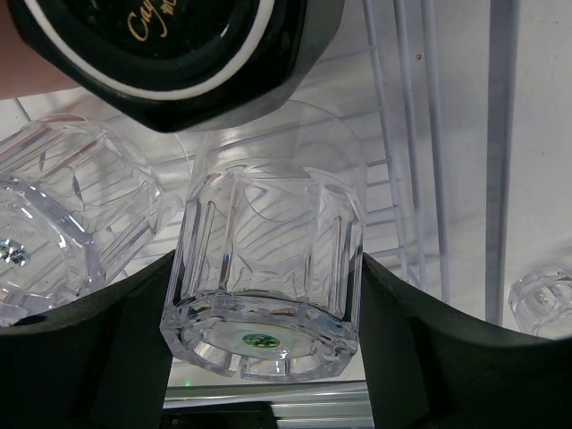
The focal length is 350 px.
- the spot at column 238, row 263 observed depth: 10.7 cm.
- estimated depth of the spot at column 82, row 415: 7.4 cm.
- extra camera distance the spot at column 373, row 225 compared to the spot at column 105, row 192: 10.6 cm.
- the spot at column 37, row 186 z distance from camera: 11.7 cm.
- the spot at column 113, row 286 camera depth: 10.2 cm.
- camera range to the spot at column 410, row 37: 17.9 cm.
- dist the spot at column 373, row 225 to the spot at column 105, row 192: 16.9 cm.
